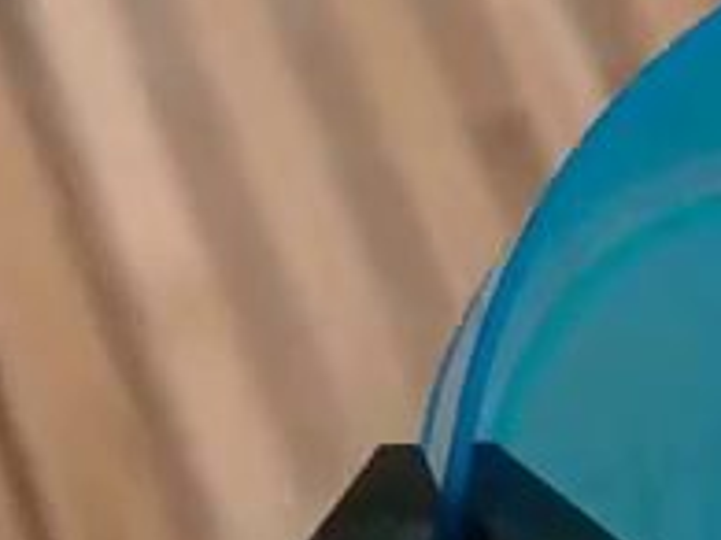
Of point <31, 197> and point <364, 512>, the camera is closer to point <364, 512>.
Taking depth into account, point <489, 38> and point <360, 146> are 0.033 m apart.
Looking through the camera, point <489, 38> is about 0.236 m away.
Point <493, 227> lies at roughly 0.227 m from the camera.
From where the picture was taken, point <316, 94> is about 0.237 m away.
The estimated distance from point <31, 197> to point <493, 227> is 0.090 m.
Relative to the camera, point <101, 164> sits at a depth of 0.234 m.
